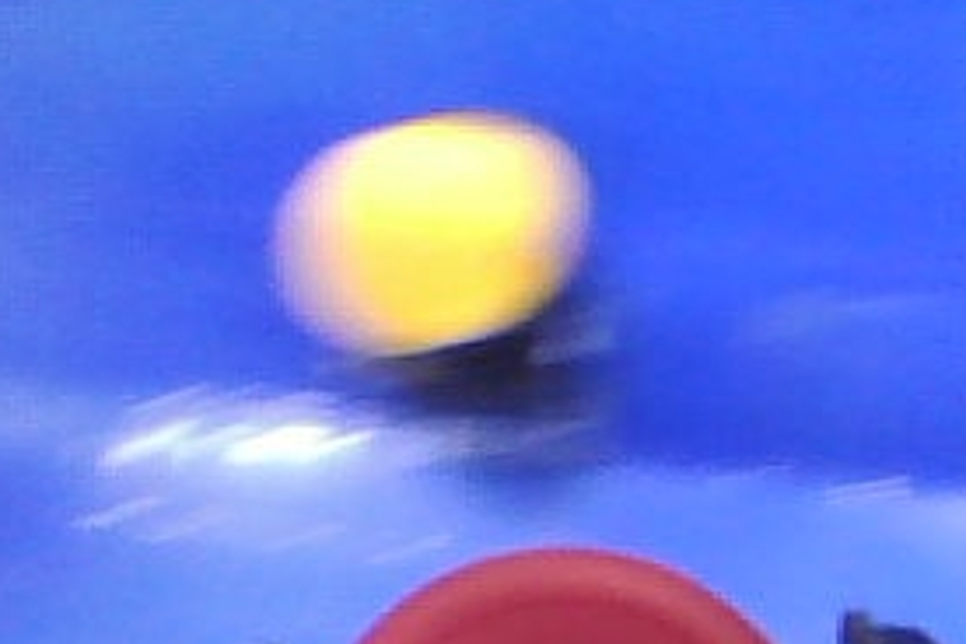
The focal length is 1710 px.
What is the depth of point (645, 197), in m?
0.295
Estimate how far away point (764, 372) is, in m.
0.303
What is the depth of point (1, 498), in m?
0.324
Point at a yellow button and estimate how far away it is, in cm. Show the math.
Pixel: (428, 232)
Edge pixels: (407, 120), (458, 342)
Span in the image = √((458 - 407)² + (342 - 120)²) = 228 px
True span ≈ 3.4 cm
Depth = focal length × true span / span in the image = 1710 × 3.4 / 228 = 25.5 cm
